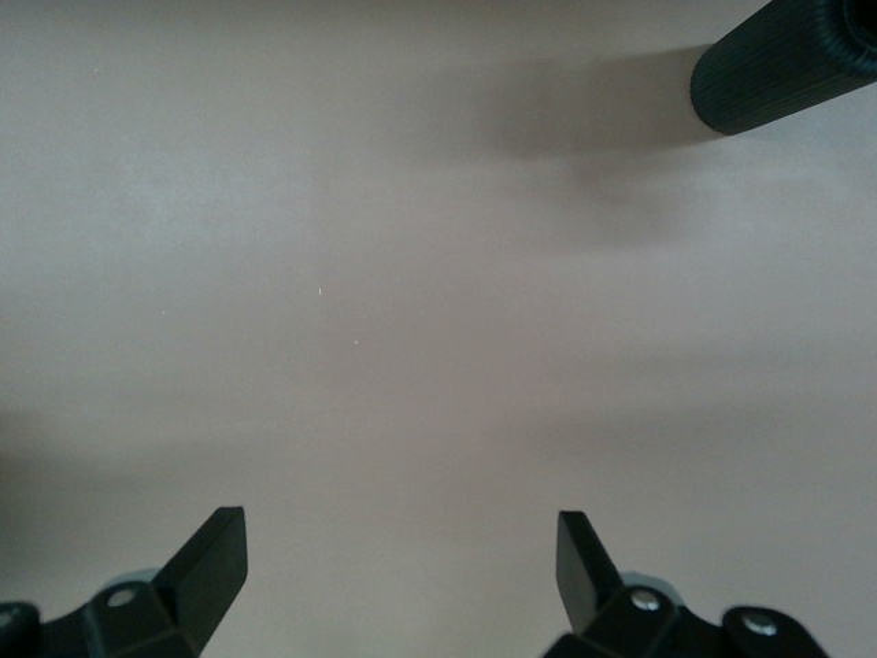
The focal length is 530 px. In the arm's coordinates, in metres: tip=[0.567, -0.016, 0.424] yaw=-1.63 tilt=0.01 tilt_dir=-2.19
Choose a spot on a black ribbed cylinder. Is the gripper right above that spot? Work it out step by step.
Black ribbed cylinder: at (802, 54)
Spot straight below the gripper: (425, 338)
Gap right in the picture ≈ 0.278 m
Gap up in the picture ≈ 0.230 m
Picture right, in the arm's axes = (cos(yaw), sin(yaw)) = (cos(-1.63), sin(-1.63)) = (-0.059, -0.998)
Picture up, in the arm's axes = (-sin(yaw), cos(yaw)) = (0.998, -0.059)
Move = gap right × picture right + gap up × picture up = 0.278 × (-0.059, -0.998) + 0.230 × (0.998, -0.059) = (0.213, -0.291) m
Goal = tip + move = (0.567, -0.016) + (0.213, -0.291) = (0.780, -0.307) m
Length of the move = √(0.213² + (-0.291)²) = 0.361 m
Lined up (within 0.02 m)? 0.361 ≥ 0.02, so no
